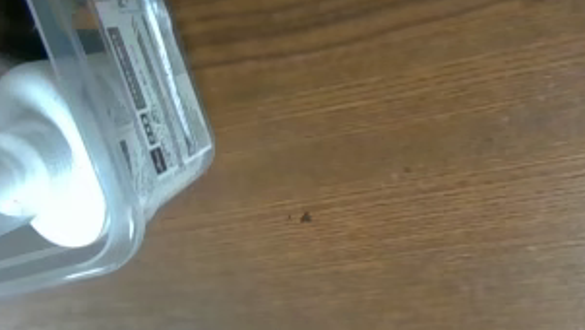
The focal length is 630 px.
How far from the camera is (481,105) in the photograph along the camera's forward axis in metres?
0.266

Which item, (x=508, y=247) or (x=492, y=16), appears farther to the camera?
(x=508, y=247)

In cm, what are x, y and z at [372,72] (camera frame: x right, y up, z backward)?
(3.6, 4.1, -27.7)

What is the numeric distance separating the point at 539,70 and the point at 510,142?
33 mm

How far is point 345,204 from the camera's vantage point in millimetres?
296

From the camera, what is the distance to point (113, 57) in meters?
0.233

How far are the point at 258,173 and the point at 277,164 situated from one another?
0.036 ft

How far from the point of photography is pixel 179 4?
11.60 inches

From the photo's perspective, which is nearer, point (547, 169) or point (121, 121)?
point (121, 121)

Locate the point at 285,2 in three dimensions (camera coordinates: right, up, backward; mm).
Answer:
(-2, 71, -280)

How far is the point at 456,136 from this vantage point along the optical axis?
273 mm

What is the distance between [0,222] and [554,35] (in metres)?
0.213

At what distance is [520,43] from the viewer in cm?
25.5

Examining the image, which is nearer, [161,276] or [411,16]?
[411,16]

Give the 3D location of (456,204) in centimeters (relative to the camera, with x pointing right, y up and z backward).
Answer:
(7.5, -1.8, -28.1)

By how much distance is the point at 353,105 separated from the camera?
0.283 meters

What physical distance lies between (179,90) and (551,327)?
0.656 ft

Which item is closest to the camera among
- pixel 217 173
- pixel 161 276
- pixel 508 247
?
pixel 508 247

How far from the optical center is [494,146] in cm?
26.9

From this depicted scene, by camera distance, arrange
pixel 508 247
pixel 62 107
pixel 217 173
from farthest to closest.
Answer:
1. pixel 217 173
2. pixel 508 247
3. pixel 62 107

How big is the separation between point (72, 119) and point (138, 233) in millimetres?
42

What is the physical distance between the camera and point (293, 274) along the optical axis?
0.313 meters

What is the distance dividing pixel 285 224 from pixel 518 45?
5.34 inches
